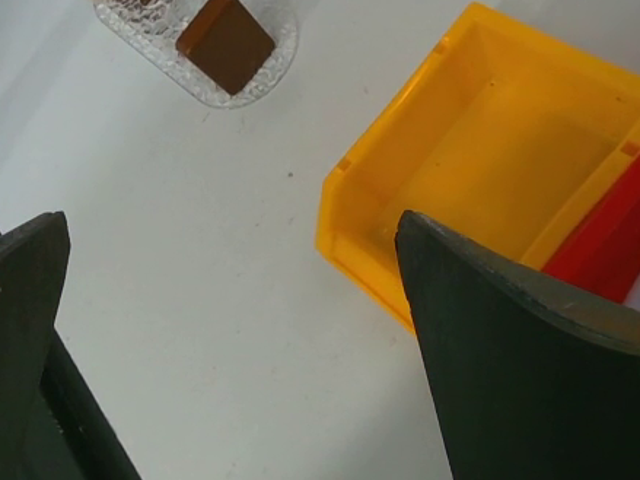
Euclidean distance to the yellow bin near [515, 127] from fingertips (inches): 11.5
